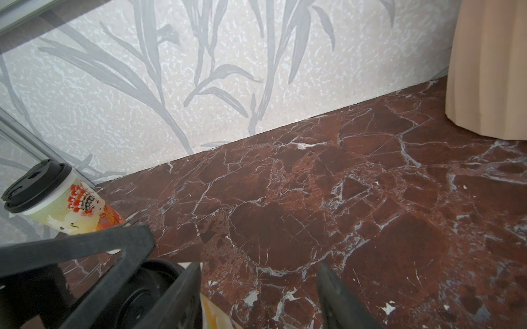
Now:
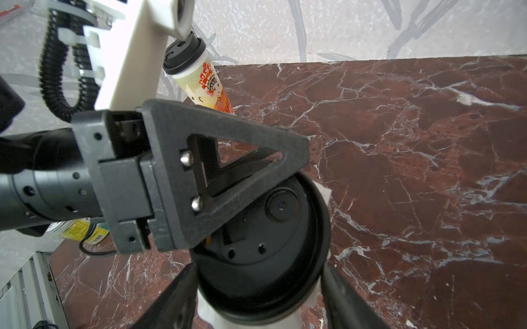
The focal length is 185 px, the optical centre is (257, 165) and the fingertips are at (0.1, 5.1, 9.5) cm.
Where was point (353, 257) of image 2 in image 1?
[287, 307]
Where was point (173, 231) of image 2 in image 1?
out of view
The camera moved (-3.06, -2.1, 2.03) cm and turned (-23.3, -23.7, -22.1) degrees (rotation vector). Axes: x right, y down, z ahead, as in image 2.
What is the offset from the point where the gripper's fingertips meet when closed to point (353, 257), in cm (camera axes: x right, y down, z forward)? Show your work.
Match in image 1: (287, 307)
Lens distortion: small, but non-square pixels can throw off triangulation
Estimated depth ≈ 23.3 cm
Right of the camera ≈ 12.1 cm
Down from the camera ≈ 10.7 cm
From the fingertips = (right, down, depth) − fingertips = (12.1, 10.7, 23.3) − (0.1, 5.1, 9.5) = (12.0, 5.6, 13.8) cm
Between the fingers? no
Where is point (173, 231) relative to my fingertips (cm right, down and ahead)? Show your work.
Match in image 1: out of view, so can't triangulate
Estimated depth ≈ 8.3 cm
Right of the camera ≈ -3.8 cm
Down from the camera ≈ 2.7 cm
From the fingertips = (right, down, depth) − fingertips = (-3.8, 2.7, 8.3) − (0.1, 5.1, 9.5) = (-3.9, -2.4, -1.2) cm
Between the fingers? no
